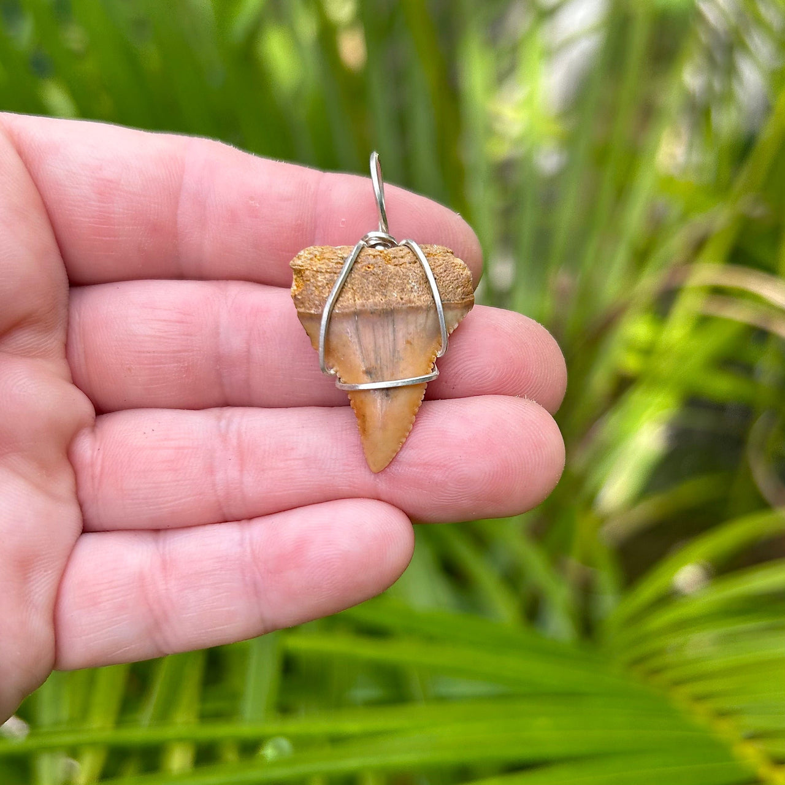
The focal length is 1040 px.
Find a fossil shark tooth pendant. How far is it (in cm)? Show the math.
Location: (380, 322)
Edges: (375, 153), (384, 466)
Apparent span = √((384 − 375)² + (466 − 153)²) = 313 px
Actual span ≈ 4.8 cm
Distance from the camera = focal length × actual span ÷ apparent span = 1040 × 4.8 ÷ 313 = 15.9 cm
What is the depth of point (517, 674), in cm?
16.1
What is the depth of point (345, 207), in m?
0.169
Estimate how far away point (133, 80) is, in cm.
19.5
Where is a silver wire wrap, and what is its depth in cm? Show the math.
Location: (349, 261)
Edges: (378, 156), (380, 389)
Apparent span = √((380 − 378)² + (389 − 156)²) = 233 px
Actual span ≈ 3.6 cm
Distance from the camera = focal length × actual span ÷ apparent span = 1040 × 3.6 ÷ 233 = 16.1 cm
